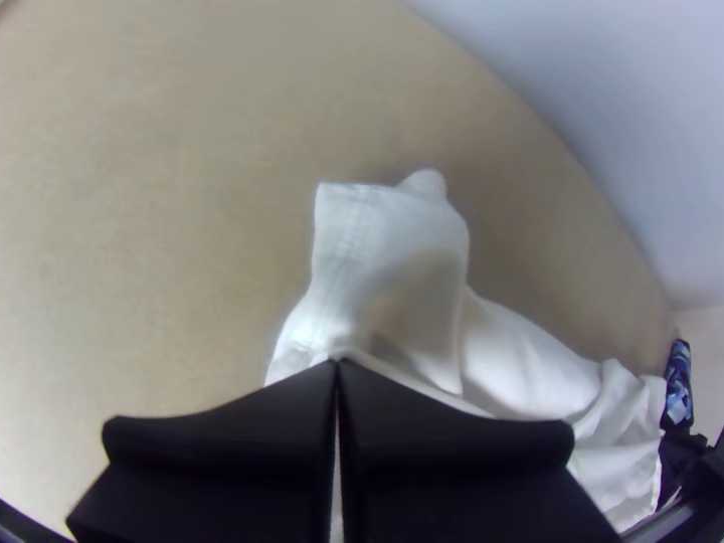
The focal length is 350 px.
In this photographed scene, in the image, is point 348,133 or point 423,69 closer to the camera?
point 348,133

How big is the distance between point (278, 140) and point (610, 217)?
1.241ft

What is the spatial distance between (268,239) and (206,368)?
0.191 feet

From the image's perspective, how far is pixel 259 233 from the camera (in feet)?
0.454

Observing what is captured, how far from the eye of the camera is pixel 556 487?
0.121 ft

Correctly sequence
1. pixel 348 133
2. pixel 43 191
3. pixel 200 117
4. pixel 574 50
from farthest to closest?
pixel 574 50 → pixel 348 133 → pixel 200 117 → pixel 43 191

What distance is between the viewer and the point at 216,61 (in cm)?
13.8

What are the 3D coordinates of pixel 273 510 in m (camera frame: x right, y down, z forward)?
(-0.010, 0.029, 0.034)

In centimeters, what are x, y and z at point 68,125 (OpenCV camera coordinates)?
(-12.6, -6.6, 10.1)

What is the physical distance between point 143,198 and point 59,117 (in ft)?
0.209

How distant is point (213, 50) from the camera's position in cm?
13.7

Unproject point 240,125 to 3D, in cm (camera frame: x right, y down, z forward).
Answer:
(-5.4, -6.7, 14.0)

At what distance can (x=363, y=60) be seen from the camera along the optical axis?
180mm

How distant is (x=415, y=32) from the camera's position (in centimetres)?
21.0

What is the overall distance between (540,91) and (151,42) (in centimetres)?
46.5

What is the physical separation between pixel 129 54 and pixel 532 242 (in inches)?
10.76

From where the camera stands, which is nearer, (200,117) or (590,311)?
(200,117)

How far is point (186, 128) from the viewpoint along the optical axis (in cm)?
12.8

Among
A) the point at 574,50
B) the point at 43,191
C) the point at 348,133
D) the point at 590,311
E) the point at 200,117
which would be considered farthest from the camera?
the point at 574,50

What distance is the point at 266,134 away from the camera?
146 millimetres

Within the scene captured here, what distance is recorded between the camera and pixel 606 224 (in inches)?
12.50

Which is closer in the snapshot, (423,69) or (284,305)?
(284,305)

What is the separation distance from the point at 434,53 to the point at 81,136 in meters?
0.228
